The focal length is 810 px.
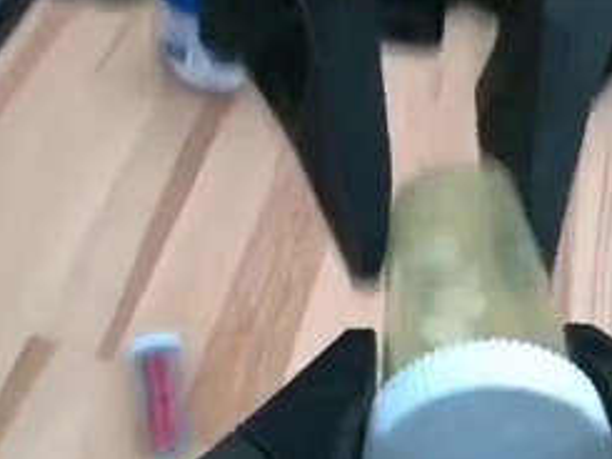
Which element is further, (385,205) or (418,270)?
(385,205)

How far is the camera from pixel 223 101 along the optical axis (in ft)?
1.79

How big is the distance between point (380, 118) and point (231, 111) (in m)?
0.41

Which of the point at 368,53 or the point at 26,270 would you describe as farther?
the point at 26,270

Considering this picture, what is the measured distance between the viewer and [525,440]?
7.6cm

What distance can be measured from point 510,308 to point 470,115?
52.1 cm

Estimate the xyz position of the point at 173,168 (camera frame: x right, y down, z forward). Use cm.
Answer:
(-8.0, -3.8, 51.0)

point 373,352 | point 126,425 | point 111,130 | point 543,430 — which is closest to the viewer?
point 543,430

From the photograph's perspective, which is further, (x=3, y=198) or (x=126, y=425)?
(x=3, y=198)

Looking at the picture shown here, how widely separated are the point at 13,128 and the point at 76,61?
64mm

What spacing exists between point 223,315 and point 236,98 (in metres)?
0.16

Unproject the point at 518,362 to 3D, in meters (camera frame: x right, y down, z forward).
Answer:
(0.021, 0.013, 0.077)

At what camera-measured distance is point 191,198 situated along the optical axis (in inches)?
19.77

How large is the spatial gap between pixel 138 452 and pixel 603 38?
343 mm

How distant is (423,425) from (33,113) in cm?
47.2

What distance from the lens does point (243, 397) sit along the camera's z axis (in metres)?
0.45

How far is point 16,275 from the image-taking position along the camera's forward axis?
455 millimetres

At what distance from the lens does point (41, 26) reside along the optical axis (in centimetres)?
54.0

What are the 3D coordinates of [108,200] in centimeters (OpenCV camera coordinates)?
(-11.4, -1.7, 49.0)

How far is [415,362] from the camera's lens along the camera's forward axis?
3.22 inches

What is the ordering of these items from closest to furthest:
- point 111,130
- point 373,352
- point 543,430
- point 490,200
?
point 543,430, point 373,352, point 490,200, point 111,130

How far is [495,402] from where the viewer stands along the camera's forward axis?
0.07m

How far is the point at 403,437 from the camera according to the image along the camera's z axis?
0.254 feet
